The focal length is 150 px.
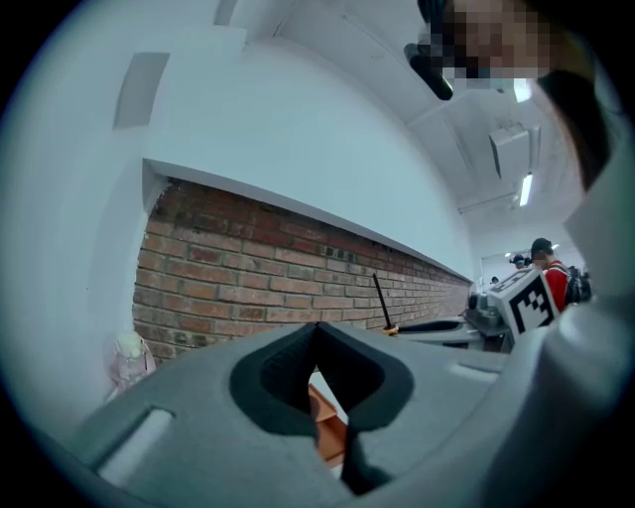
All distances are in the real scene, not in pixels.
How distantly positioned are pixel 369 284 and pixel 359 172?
0.602 meters

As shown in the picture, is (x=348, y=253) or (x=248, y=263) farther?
(x=348, y=253)

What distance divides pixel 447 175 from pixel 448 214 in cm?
108.8

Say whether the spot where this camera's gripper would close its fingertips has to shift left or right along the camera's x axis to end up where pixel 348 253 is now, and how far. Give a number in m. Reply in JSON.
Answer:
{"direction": "right", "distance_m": 0.155}

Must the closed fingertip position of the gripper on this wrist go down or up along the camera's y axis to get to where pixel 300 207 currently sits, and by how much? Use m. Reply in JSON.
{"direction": "up", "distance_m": 0.211}

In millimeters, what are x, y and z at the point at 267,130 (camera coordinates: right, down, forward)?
(-181, -442, 444)

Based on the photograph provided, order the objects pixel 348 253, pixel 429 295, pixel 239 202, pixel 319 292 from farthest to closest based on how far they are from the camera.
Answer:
pixel 429 295 → pixel 348 253 → pixel 319 292 → pixel 239 202

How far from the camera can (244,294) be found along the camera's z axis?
48.8cm

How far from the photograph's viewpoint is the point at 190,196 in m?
0.425

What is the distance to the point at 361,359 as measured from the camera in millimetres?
63

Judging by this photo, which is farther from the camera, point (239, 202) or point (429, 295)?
point (429, 295)

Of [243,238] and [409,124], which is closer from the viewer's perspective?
[243,238]

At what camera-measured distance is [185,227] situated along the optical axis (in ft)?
1.346

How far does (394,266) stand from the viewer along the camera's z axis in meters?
0.966

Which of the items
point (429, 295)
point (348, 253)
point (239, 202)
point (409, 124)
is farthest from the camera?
point (409, 124)

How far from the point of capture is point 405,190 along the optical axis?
935 mm

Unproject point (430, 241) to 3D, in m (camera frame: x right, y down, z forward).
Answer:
(0.932, -0.080, 1.064)

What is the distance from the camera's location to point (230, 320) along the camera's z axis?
448 mm

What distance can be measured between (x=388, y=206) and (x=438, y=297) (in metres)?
1.419

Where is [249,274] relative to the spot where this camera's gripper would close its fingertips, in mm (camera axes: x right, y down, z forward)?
(-250, 30, 398)

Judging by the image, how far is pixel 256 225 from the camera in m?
0.543

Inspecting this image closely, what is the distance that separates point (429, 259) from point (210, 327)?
1.449 m

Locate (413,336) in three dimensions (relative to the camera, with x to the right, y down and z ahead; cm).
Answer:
(10.8, 9.6, 13.8)

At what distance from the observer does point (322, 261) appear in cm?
67.3

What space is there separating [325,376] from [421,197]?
1.456m

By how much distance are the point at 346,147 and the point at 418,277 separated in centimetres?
116.1

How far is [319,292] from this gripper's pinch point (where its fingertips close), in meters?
0.548
